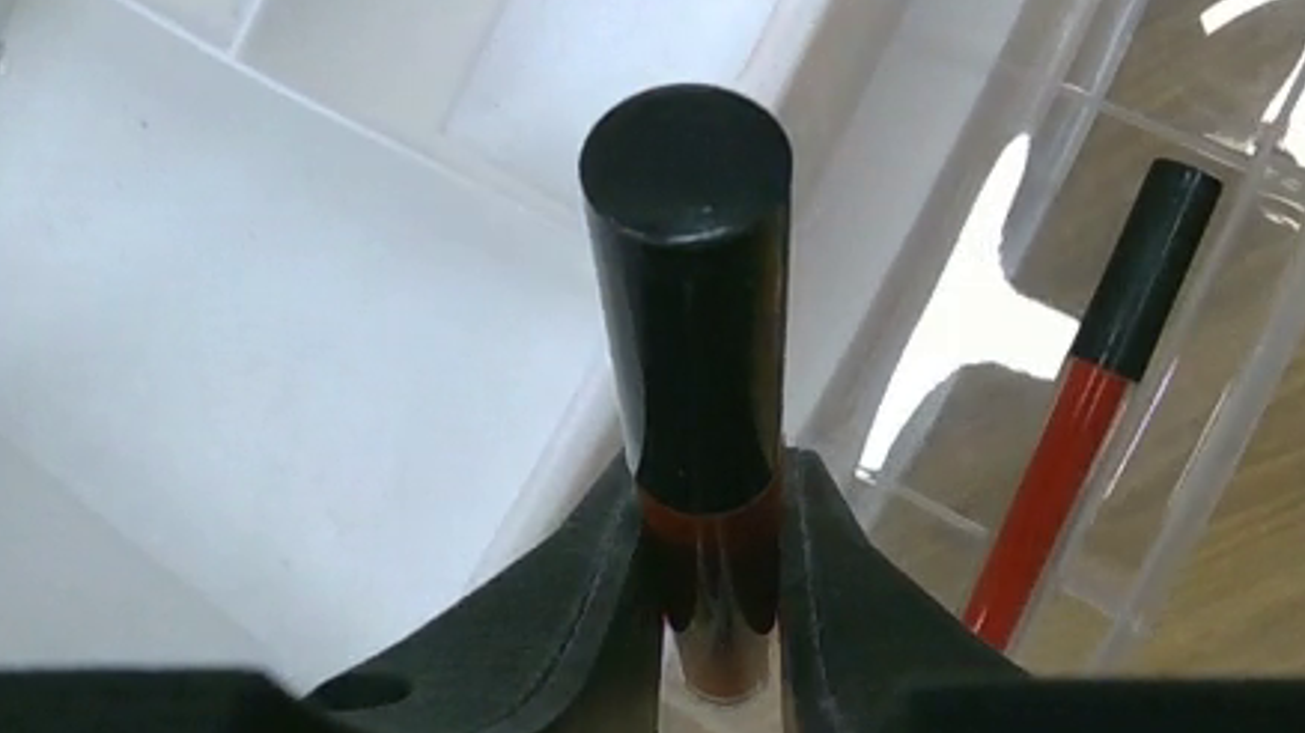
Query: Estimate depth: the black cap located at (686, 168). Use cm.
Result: Approx. 8 centimetres.
